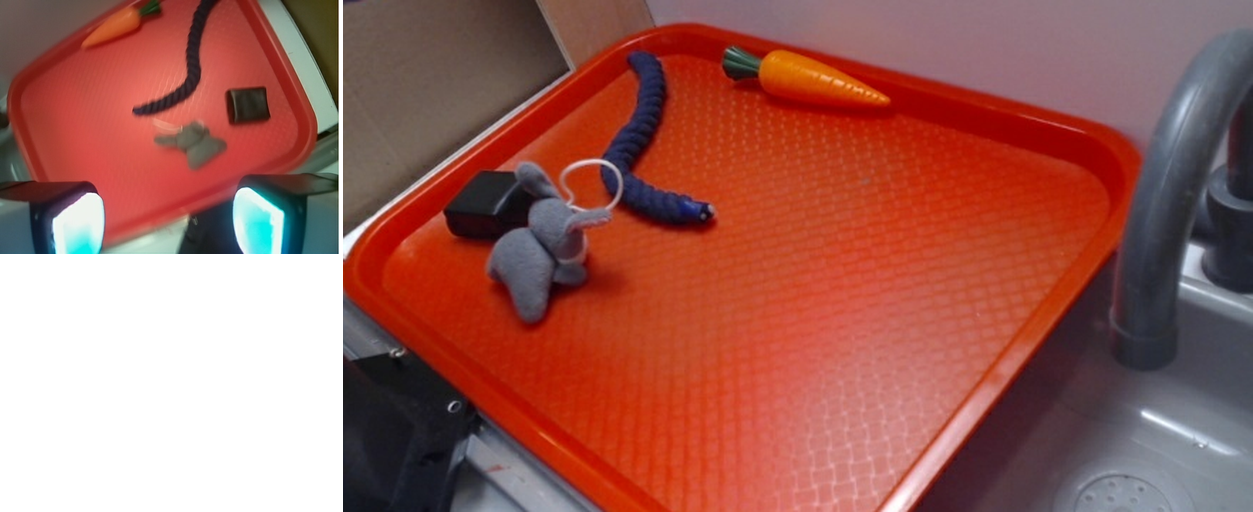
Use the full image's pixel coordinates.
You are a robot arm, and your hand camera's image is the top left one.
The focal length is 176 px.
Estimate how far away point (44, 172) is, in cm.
28.0
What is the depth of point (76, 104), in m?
0.27
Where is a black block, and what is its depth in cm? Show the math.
Position in the image: (248, 105)
Edges: (227, 107), (267, 102)
Apparent size = sqrt((267 - 227)^2 + (107 - 102)^2) = 40 px
Actual size ≈ 5.0 cm
Depth = focal length * actual size / apparent size = 176 * 5.0 / 40 = 22.0 cm
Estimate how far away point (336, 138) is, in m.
0.22
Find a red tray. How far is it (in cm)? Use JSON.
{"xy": [63, 132], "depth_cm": 27.2}
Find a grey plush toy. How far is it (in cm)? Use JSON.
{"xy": [193, 142], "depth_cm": 21.7}
